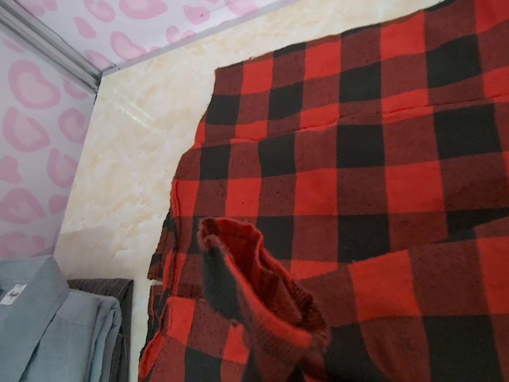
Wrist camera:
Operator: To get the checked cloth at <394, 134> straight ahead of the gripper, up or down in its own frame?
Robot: Up.
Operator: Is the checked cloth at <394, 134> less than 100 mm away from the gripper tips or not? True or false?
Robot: False.
